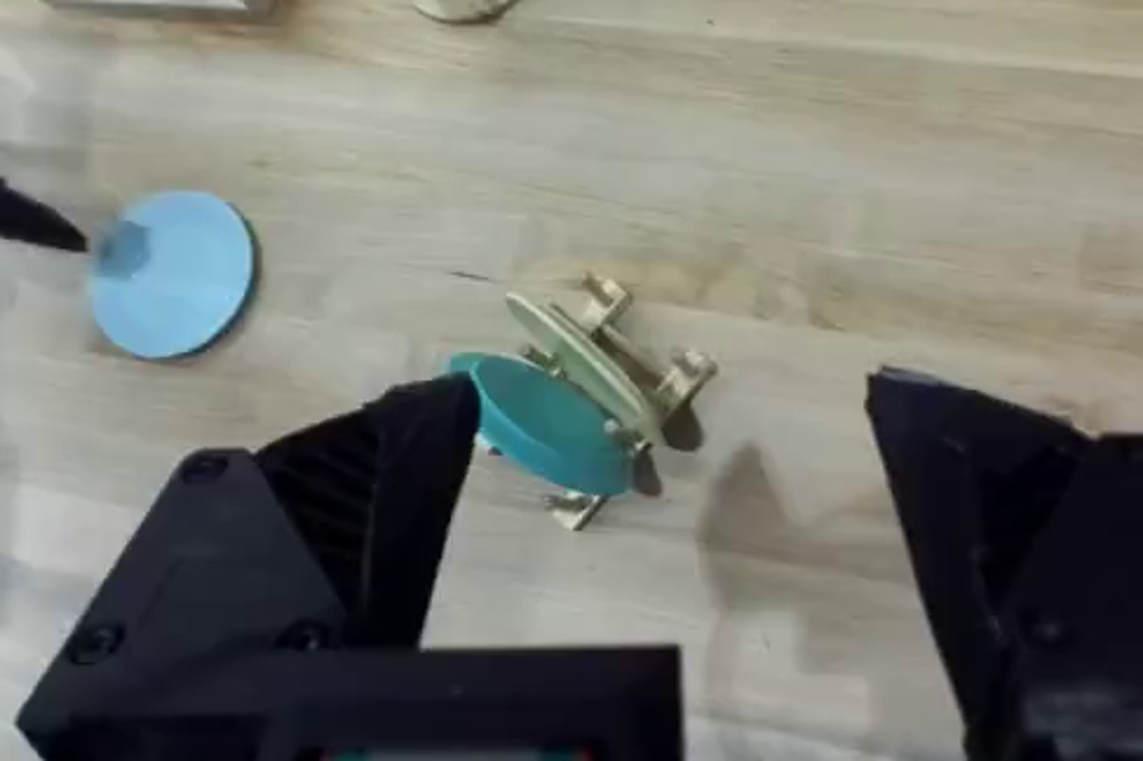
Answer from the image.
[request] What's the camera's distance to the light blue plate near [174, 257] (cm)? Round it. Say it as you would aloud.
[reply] Fifty-eight centimetres
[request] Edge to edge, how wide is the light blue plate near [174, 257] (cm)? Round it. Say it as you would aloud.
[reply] Twelve centimetres
